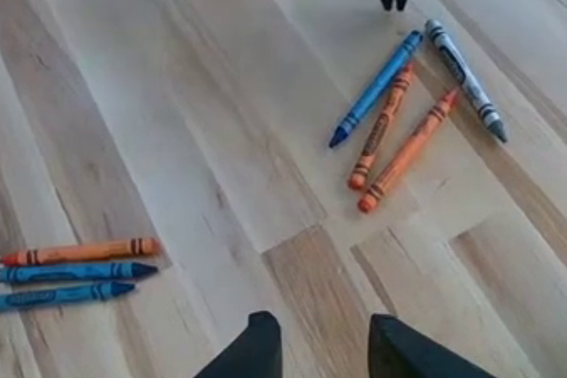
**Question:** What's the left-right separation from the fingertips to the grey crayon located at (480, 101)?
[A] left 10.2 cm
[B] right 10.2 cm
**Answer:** B

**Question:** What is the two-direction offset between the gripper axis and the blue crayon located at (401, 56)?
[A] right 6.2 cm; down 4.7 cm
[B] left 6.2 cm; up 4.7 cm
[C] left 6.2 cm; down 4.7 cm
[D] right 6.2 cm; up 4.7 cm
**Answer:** D

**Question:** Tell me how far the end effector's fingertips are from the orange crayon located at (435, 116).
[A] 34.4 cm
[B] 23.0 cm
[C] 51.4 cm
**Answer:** B

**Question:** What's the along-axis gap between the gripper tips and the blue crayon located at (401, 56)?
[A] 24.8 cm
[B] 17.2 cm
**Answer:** A

